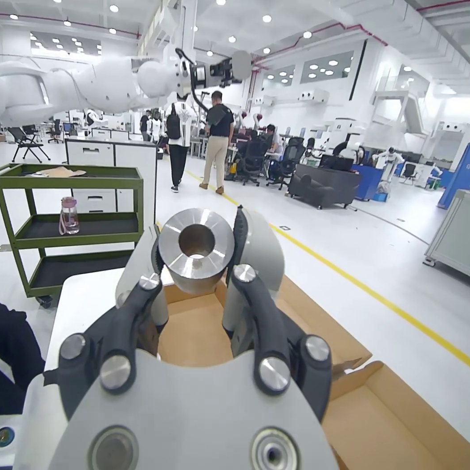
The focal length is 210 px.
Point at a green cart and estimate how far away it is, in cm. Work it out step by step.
Pixel: (38, 234)
Endpoints: (9, 243), (142, 185)
Size in the image = √((142 − 9)² + (243 − 185)²) = 145 px
Actual size ≈ 70.6 cm
Depth = focal length × actual size / size in the image = 210 × 70.6 / 145 = 102.2 cm
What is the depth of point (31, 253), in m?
1.628
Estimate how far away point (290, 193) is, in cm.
337.8
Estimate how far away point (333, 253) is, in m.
1.925
